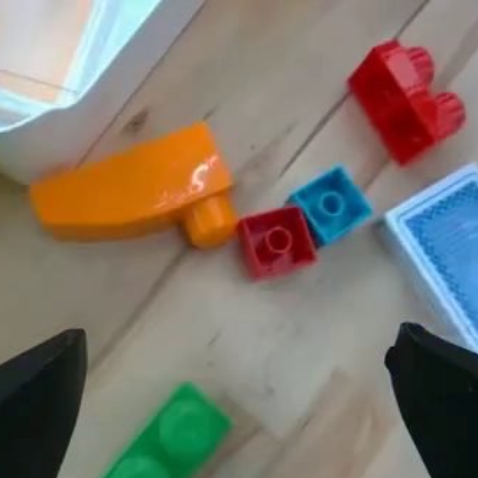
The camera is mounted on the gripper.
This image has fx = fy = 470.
Of the red two-stud block at (415, 117) or the small blue block at (331, 201), which would a right-moving sweep hit last?
Answer: The red two-stud block.
If a sideways scanning beam hits the small blue block at (331, 201) after the red two-stud block at (415, 117), is it travelling toward the left or right?
Answer: Left.
Compared with the red two-stud block at (415, 117), does the small blue block at (331, 201) have more room between it and the photo's top edge?
Answer: Yes.
If objects were handed over in order from the top of the image to the bottom, which of the small blue block at (331, 201) or the red two-stud block at (415, 117) would be handed over last?
Answer: The small blue block.
